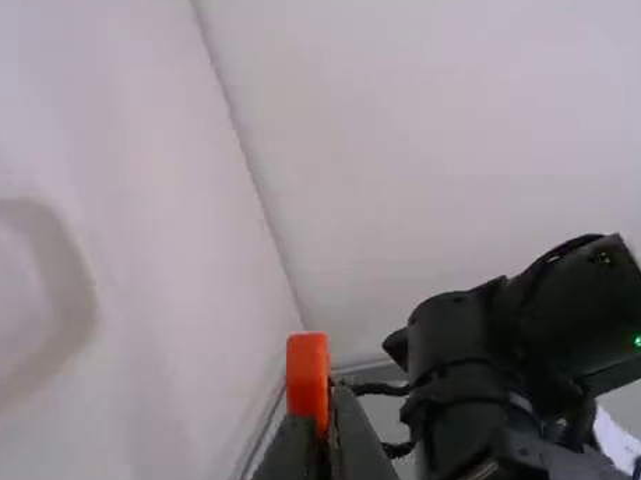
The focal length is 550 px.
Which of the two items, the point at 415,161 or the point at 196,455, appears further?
the point at 415,161

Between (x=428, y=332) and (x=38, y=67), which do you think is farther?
(x=38, y=67)

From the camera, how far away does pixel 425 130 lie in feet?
3.09

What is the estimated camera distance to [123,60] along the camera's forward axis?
679 millimetres

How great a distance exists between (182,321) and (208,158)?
295mm

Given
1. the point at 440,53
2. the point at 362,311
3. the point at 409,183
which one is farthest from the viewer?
the point at 362,311

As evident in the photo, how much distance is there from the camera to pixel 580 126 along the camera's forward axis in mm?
900

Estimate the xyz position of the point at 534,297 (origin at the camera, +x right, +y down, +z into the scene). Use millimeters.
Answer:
(101, 27, 258)

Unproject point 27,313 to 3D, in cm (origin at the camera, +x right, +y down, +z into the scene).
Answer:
(-23.5, 5.9, 43.6)

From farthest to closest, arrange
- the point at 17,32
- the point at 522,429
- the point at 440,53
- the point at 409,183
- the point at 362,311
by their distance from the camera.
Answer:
the point at 362,311, the point at 409,183, the point at 440,53, the point at 17,32, the point at 522,429

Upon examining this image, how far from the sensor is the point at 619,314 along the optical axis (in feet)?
0.78

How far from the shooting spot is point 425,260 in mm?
1007

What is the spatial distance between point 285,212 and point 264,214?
0.04 m

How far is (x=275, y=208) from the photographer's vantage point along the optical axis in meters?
1.03

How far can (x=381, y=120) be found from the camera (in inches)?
37.44

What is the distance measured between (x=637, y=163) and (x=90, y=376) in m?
0.88

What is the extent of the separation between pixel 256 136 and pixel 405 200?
0.30 m

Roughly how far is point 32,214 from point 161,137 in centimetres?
31.3

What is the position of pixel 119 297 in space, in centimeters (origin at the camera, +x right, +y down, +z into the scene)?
(-20.5, 5.9, 55.7)

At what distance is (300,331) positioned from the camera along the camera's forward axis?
1.06 meters

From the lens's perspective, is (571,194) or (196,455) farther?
(571,194)

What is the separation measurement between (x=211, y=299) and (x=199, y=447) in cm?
19.5

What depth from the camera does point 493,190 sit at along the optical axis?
3.128 feet
